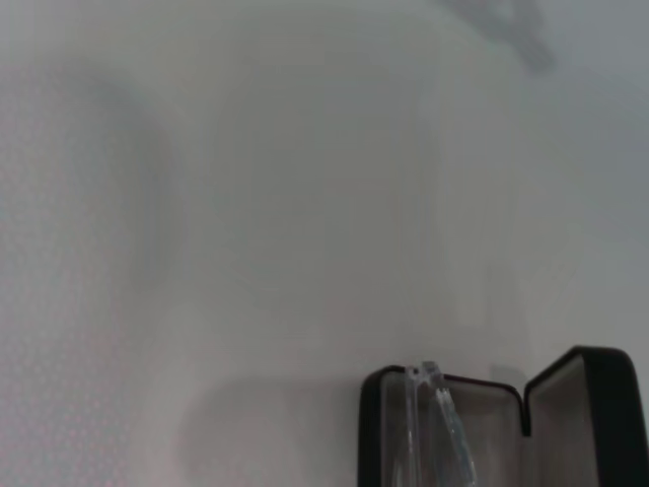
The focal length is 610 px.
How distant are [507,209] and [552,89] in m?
0.105

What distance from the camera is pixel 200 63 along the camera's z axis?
266 millimetres

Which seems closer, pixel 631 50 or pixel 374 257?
pixel 374 257

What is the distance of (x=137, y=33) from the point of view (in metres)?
0.257

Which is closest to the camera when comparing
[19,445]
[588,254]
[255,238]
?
[19,445]

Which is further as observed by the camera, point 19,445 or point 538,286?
point 538,286

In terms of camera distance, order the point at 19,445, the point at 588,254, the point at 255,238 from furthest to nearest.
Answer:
the point at 588,254, the point at 255,238, the point at 19,445

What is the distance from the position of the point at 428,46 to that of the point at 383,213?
114mm

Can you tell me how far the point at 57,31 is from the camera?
241mm

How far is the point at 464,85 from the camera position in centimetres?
33.9

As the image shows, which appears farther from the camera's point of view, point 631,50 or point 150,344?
point 631,50

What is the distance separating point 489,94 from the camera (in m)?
0.345

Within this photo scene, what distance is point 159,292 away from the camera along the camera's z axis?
0.223 metres

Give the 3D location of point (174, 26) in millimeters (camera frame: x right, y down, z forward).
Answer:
(-67, -94, 267)

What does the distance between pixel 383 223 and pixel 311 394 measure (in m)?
0.085

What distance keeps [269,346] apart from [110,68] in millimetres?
126

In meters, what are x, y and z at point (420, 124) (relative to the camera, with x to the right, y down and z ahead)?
(0.045, -0.061, 0.312)

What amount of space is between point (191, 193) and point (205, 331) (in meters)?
0.055

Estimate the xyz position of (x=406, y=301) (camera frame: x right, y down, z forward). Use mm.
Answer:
(33, 25, 267)

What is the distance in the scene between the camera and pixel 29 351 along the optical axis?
0.650 ft

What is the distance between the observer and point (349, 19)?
1.043ft

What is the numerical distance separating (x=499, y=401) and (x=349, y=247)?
8.7 cm

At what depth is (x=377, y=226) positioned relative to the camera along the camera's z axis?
27.7 cm
